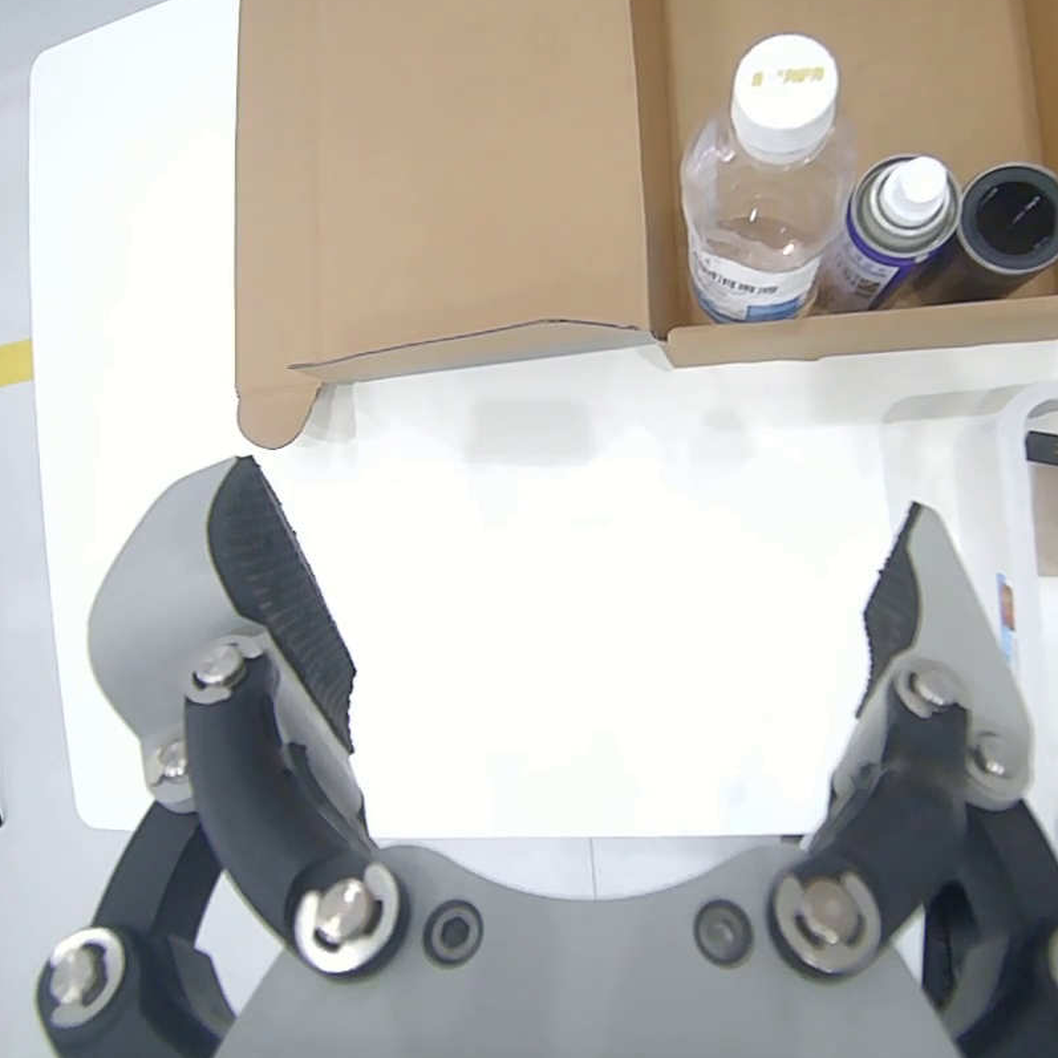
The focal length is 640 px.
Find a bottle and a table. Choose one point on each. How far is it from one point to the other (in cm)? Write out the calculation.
Bottle: pixel (763, 202), depth ≈ 22.0 cm
Table: pixel (551, 641), depth ≈ 38.1 cm
Difference across the image ≈ 21.2 cm
Depth difference = 38.1 - 22.0 = 16.1 cm
Total distance = sqrt(difference across the image^2 + depth difference^2) = sqrt(21.2^2 + 16.1^2) = 26.6 cm
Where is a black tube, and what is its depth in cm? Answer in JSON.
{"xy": [1017, 222], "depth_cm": 28.1}
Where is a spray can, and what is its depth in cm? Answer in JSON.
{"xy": [900, 231], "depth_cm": 25.2}
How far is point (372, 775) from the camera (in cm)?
40.2
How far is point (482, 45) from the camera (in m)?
0.341
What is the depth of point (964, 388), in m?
0.341
